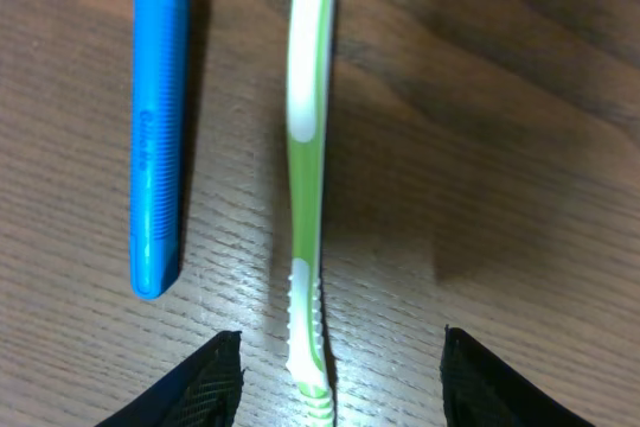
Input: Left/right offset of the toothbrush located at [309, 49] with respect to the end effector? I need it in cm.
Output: Close to 0.5 centimeters left.
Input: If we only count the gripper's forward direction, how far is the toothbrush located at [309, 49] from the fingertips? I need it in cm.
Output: Around 3.2 centimeters forward.
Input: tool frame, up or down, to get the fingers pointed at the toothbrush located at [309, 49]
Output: Move up.
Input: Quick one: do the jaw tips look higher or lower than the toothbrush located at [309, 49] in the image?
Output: In the image, the jaw tips appear lower than the toothbrush located at [309, 49].
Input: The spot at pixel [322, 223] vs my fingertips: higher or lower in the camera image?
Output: In the camera image, the spot at pixel [322, 223] appears higher than the fingertips.
